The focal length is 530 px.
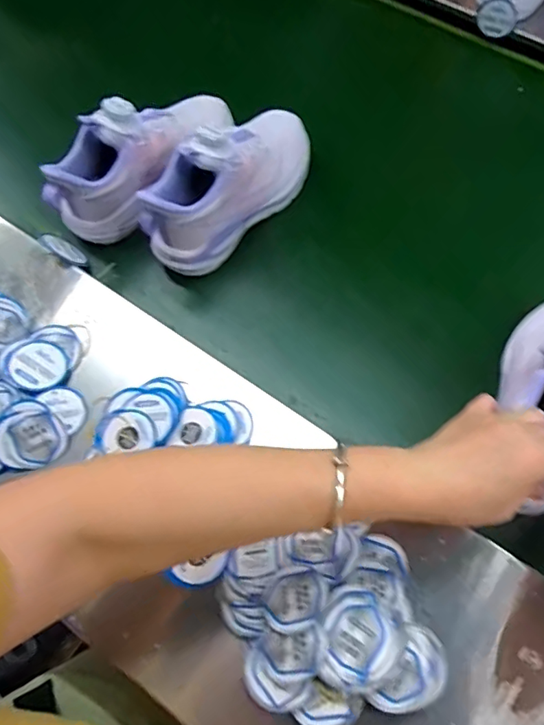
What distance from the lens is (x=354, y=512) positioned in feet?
1.056

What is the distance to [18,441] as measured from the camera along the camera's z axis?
460 mm

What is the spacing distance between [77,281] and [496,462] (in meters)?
0.418

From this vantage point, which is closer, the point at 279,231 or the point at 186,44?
the point at 279,231

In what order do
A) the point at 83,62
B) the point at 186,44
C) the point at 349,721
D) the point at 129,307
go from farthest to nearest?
1. the point at 186,44
2. the point at 83,62
3. the point at 129,307
4. the point at 349,721

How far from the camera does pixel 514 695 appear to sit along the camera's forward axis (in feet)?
1.180

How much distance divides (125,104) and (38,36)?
38.3cm

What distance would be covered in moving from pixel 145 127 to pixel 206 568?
1.395ft

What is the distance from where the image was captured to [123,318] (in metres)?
0.516

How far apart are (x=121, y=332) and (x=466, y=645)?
15.58 inches

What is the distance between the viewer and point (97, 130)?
504 mm

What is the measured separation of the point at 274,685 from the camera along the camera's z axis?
0.363m

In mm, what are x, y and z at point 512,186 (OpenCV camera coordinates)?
(271, -199, 577)

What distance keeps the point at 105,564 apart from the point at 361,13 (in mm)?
721

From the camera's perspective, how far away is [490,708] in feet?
1.165

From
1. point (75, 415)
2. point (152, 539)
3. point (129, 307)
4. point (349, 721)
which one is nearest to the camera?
point (152, 539)

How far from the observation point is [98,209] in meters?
0.543

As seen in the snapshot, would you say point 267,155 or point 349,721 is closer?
point 349,721

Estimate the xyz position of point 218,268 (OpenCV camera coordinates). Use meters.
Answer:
(-0.055, -0.099, 0.565)

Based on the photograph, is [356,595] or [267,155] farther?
[267,155]

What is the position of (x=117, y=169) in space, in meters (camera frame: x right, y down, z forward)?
(-0.147, -0.186, 0.527)

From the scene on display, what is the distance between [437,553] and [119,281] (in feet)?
1.319

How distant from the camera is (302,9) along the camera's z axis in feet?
3.201
